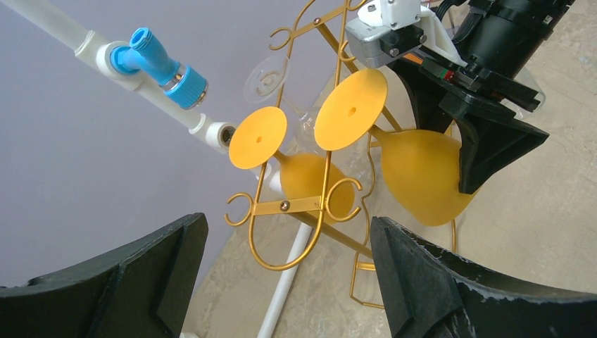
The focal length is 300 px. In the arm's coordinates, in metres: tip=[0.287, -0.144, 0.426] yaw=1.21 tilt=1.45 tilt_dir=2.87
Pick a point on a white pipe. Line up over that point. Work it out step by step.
White pipe: at (73, 38)
Going straight down, the gripper lands at: (457, 316)
Offset right in the image: about -0.205 m
Offset up in the image: about 0.212 m
Image right, in the arm's axes = (cos(yaw), sin(yaw)) = (cos(1.21), sin(1.21)) = (0.353, 0.936)
Image up, in the arm's axes = (-sin(yaw), cos(yaw)) = (-0.936, 0.353)
Move = offset right * image right + offset up * image up = -0.205 * (0.353, 0.936) + 0.212 * (-0.936, 0.353) = (-0.271, -0.117) m
New position = tip + move = (0.287, -0.144) + (-0.271, -0.117) = (0.016, -0.261) m
Distance to move = sqrt((-0.271)^2 + (-0.117)^2) = 0.295 m
Lined up before the move (within 0.02 m)? 0.295 >= 0.02, so no
